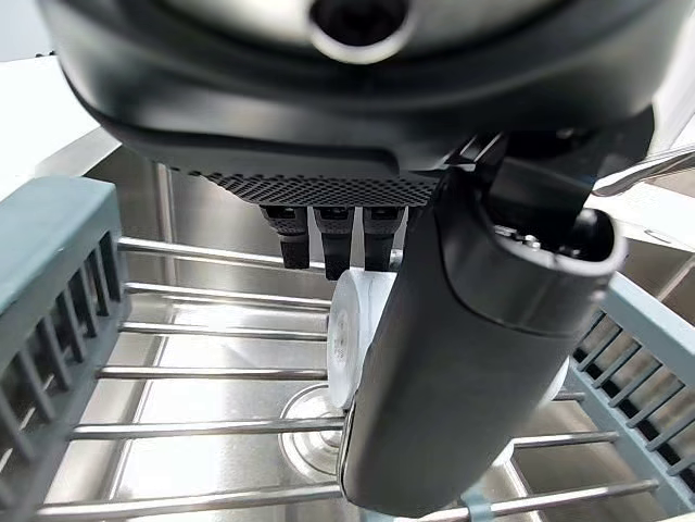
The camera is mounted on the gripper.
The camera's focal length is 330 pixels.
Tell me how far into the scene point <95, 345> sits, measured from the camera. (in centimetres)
~15.9 cm
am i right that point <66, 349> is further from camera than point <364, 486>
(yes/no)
yes
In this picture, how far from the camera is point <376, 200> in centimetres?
~8.6 cm
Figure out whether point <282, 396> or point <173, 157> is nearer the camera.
point <173, 157>
